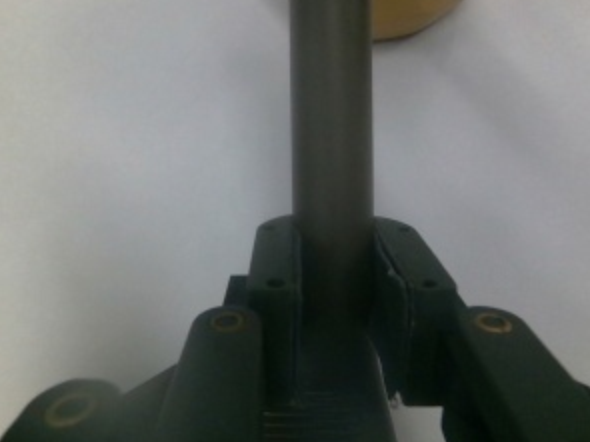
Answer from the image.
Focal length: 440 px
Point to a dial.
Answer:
I can't tell, because I don't see any dial.
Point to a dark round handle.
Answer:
(331, 137)
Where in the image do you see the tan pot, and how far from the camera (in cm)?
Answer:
(415, 11), 16.1 cm
